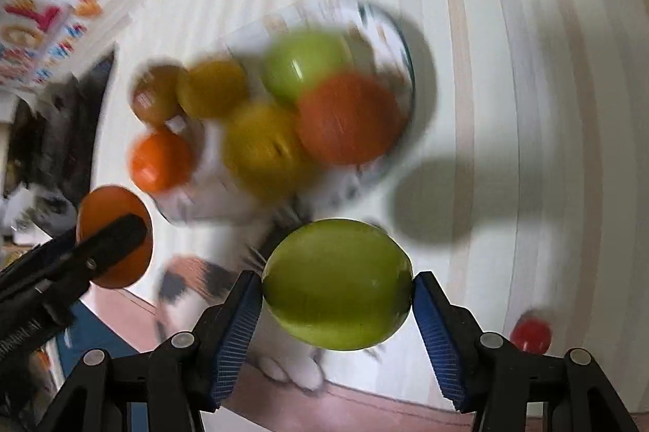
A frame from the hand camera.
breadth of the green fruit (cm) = 5.3
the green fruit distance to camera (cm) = 10.0
